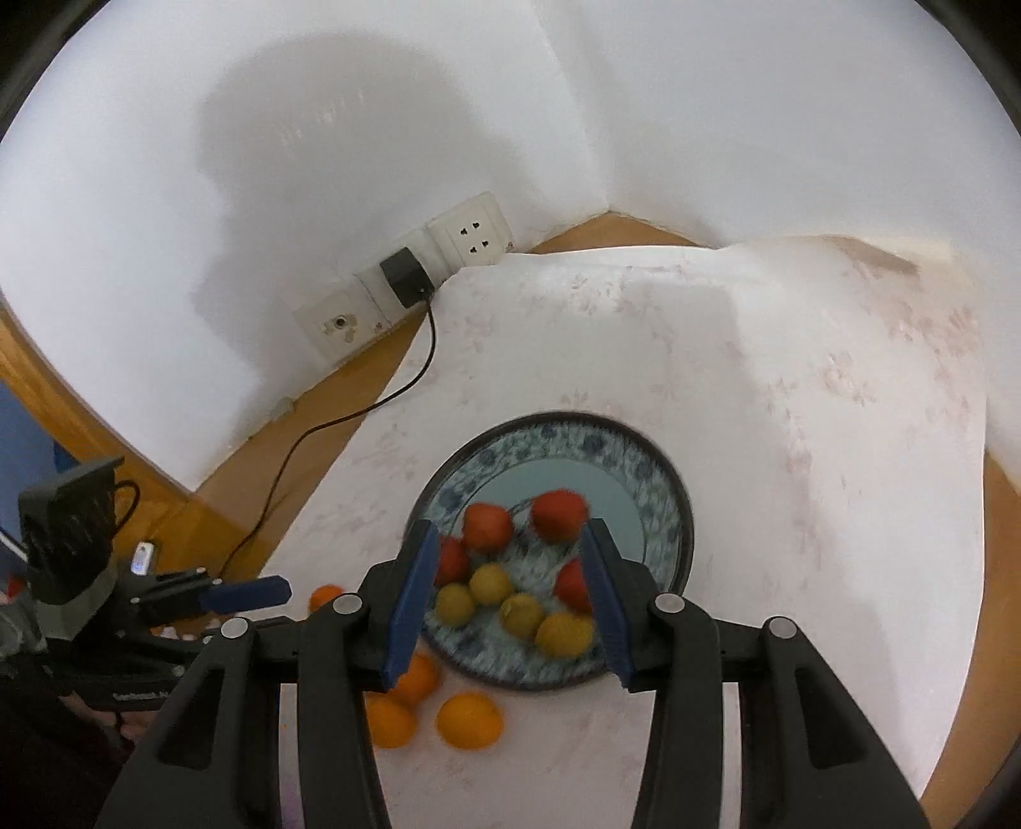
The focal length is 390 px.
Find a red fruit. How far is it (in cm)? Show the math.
Pixel: (558, 513)
Opposite edges: (531, 516), (588, 516)
Apparent span = 588 - 531 = 57 px
True span: about 3.1 cm
Depth = focal length * true span / apparent span = 390 * 3.1 / 57 = 21.2 cm
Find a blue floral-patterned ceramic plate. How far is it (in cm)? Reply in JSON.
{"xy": [629, 484], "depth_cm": 22.6}
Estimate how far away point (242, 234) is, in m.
0.315
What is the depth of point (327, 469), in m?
0.351
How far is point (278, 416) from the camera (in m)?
0.458
